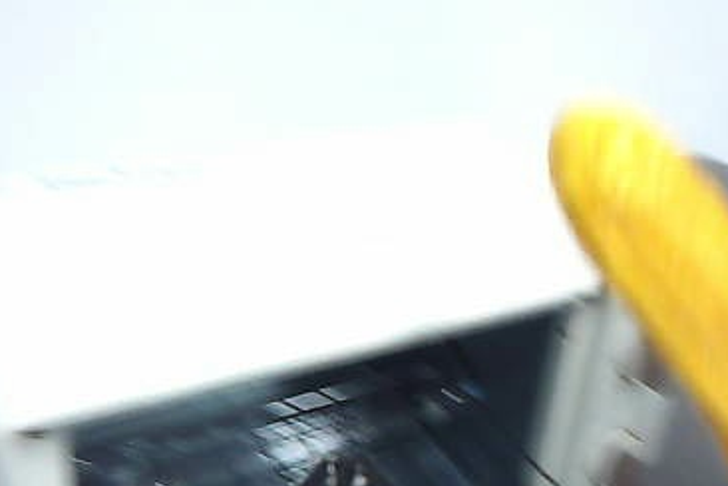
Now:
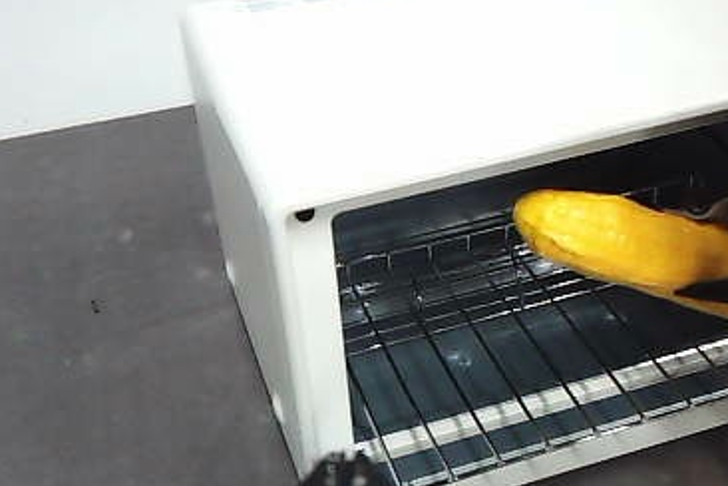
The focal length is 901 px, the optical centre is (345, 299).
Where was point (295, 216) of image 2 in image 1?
[25, 434]
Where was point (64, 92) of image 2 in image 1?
out of view
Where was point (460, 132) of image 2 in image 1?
[196, 343]
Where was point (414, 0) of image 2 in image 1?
[156, 198]
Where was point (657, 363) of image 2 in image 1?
out of view
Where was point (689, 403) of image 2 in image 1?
out of view
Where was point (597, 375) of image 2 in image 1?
out of view
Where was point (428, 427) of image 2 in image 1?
out of view
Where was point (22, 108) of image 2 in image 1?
out of view
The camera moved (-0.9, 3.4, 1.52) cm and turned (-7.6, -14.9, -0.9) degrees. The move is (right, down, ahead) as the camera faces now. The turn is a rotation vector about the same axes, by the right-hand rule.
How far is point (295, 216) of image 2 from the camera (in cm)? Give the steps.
Match in image 1: (25, 434)
Lens distortion: small
Without the rotation = (25, 434) rotated by (7.6, 14.9, 0.9) degrees = (273, 306)
Parallax in y = 306 - 216 = 90 px
Pixels from centre = 306 - 299 = 7 px
Depth = (focal length * move down - pixels from centre * move ahead) / parallax = (901 * 3.4 - 7 * 1.52) / 90 = (3063.4 - 10.64) / 90 = 3052.76 / 90 = 33.9 cm
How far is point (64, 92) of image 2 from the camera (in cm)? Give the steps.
Match in image 1: out of view, so can't triangulate
Depth by eye ~ 79.6 cm
